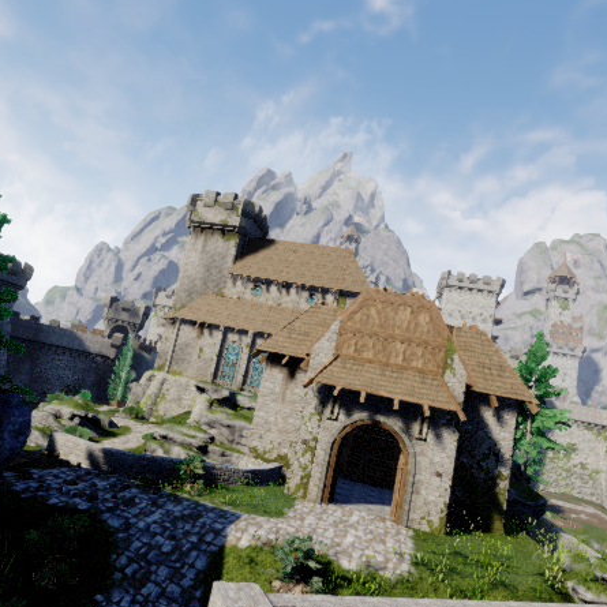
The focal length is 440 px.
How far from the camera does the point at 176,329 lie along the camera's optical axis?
43050mm

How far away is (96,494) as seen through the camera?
1247cm

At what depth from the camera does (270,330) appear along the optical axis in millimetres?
41224

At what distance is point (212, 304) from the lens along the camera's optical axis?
44.2 m

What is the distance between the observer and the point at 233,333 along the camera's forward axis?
42.1 metres

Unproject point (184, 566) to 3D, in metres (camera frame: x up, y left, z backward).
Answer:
(-6.76, 3.06, -10.77)

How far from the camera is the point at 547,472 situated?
7694 centimetres

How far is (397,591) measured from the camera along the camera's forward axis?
38.2 ft

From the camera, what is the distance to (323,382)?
1789 cm

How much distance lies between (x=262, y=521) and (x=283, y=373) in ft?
30.3

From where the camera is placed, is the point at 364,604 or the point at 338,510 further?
the point at 338,510

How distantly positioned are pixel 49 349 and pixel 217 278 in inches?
1201

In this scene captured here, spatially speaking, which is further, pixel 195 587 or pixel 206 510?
pixel 206 510

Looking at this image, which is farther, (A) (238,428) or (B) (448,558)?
(A) (238,428)

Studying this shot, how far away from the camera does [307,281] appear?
1768 inches

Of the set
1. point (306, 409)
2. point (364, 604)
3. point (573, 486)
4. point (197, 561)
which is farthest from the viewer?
point (573, 486)

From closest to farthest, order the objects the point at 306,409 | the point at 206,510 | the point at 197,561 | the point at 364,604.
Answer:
the point at 364,604
the point at 197,561
the point at 206,510
the point at 306,409

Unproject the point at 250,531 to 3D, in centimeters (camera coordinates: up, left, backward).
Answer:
(-671, 159, -1248)

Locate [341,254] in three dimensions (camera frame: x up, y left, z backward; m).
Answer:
(5.20, -4.02, -47.91)

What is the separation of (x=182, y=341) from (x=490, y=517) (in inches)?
1249

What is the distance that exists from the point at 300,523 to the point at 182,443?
13089 mm

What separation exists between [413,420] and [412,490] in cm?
266

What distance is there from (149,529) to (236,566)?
2677 mm
